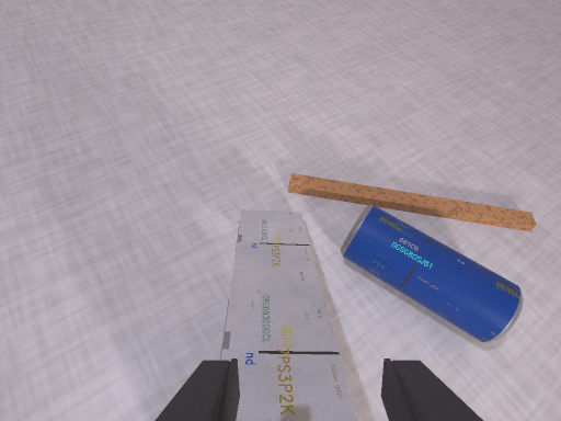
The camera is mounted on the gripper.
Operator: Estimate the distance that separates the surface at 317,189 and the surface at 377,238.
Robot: Roughly 9.3 cm.
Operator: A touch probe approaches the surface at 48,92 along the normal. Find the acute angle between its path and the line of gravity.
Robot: Roughly 0°.
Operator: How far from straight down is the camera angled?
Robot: Roughly 34°.
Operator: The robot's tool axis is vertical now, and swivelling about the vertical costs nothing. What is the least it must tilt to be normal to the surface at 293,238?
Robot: Roughly 33°.
